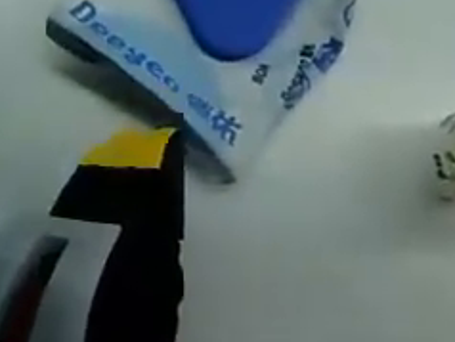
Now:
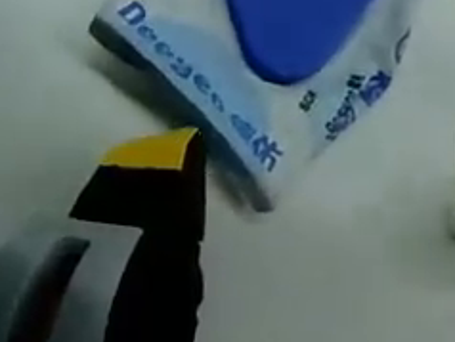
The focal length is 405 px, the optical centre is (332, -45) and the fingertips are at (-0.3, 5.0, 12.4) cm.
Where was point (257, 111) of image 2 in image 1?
[212, 88]
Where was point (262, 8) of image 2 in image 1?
out of view
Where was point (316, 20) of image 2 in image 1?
out of view
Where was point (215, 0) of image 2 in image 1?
out of view
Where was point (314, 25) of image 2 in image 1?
[259, 1]
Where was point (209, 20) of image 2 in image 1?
[156, 9]
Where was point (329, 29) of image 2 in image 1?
[275, 4]
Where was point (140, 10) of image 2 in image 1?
[90, 8]
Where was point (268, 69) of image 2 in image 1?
[218, 49]
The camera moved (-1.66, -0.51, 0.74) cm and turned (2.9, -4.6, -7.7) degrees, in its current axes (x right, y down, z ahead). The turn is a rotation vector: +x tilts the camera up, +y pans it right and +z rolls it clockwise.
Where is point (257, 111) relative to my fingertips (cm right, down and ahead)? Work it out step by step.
Same point in image 1: (212, 88)
Lens distortion: too large to triangulate
Depth by eye ≈ 16.5 cm
Right of the camera ≈ -3.3 cm
Down from the camera ≈ 6.8 cm
Offset = (right, down, depth) - fingertips = (-3.3, 6.8, 16.5) - (-0.3, 5.0, 12.4) = (-3.0, 1.8, 4.1) cm
Between the fingers? no
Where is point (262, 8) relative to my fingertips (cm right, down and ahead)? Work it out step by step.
Same point in image 1: out of view, so can't triangulate
Depth by eye ≈ 19.2 cm
Right of the camera = (x - centre x) * depth / focal length = (262 - 332) * 19.2 / 405 = -3.3 cm
Down from the camera = (y - centre y) * depth / focal length = (8 - (-45)) * 19.2 / 405 = 2.5 cm
Offset = (right, down, depth) - fingertips = (-3.3, 2.5, 19.2) - (-0.3, 5.0, 12.4) = (-3.0, -2.5, 6.8) cm
Between the fingers? no
